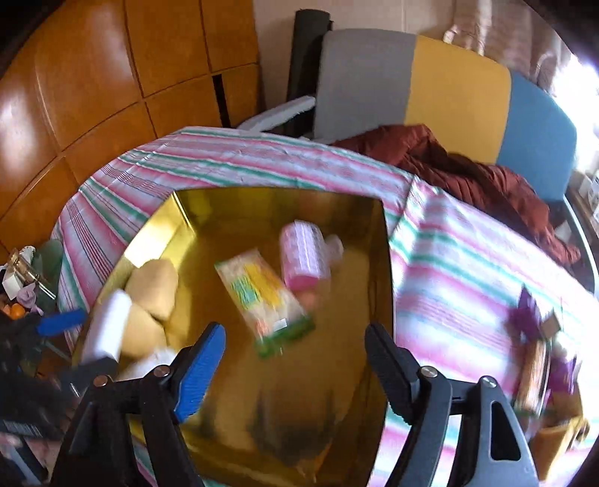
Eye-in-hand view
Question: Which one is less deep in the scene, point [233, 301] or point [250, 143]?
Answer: point [233, 301]

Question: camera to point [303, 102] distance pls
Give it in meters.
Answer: 0.741

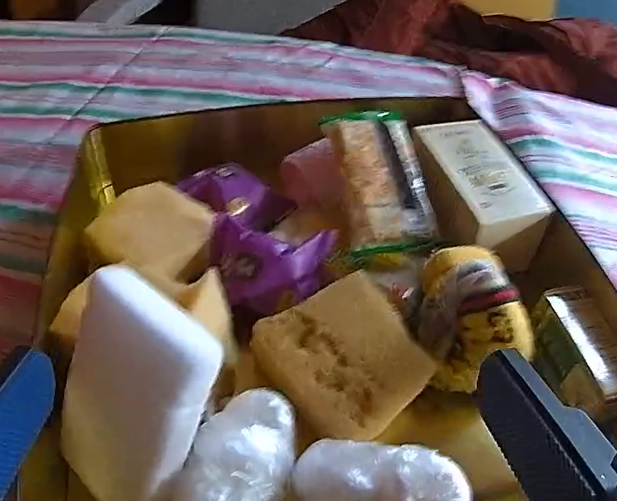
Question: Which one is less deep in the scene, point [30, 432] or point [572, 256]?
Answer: point [30, 432]

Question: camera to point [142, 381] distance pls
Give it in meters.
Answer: 0.158

